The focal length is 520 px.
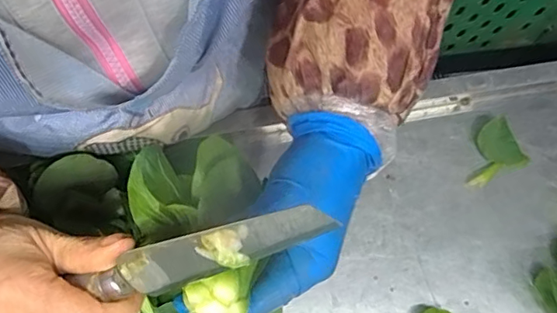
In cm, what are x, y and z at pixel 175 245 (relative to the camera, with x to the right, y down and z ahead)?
(-4.7, 4.1, 23.0)

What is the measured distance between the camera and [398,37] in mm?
283

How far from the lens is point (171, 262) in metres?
0.24

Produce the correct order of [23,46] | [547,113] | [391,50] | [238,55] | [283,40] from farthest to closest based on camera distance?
1. [547,113]
2. [238,55]
3. [283,40]
4. [391,50]
5. [23,46]

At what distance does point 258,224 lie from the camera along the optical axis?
0.702 feet

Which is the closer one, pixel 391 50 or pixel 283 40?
pixel 391 50

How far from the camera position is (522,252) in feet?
1.54

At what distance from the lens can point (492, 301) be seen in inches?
17.74

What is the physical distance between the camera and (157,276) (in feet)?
0.80

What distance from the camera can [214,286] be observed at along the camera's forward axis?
239 mm

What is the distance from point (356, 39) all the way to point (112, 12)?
0.12m

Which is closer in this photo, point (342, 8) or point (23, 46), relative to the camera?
point (23, 46)

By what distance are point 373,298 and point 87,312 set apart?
0.894 ft

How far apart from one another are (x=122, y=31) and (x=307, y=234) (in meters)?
0.13

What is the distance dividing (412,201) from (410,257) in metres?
0.05

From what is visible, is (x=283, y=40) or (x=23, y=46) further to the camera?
(x=283, y=40)

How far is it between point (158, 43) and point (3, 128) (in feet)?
0.53

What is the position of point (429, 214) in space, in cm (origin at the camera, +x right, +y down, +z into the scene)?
(13.2, 5.3, 46.8)

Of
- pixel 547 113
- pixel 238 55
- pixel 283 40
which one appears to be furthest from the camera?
pixel 547 113

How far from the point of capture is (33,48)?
0.739ft

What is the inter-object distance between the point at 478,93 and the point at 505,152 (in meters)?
0.06

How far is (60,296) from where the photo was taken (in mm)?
234

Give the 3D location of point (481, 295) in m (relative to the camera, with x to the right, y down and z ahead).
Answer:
(0.174, 0.122, 0.452)
